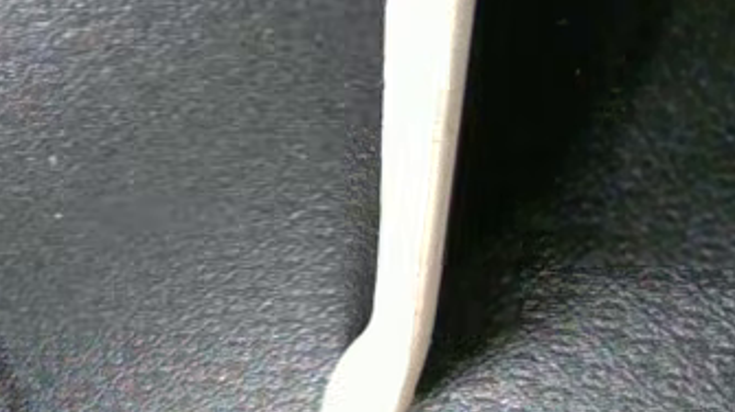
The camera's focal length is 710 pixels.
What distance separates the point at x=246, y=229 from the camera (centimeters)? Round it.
9
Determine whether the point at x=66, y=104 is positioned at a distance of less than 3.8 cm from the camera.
No
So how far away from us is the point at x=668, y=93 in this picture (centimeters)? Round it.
7
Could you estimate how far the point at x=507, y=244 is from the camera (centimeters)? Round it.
8
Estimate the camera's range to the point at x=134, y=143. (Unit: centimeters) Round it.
9
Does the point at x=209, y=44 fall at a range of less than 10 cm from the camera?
Yes
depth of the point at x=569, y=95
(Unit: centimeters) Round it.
8
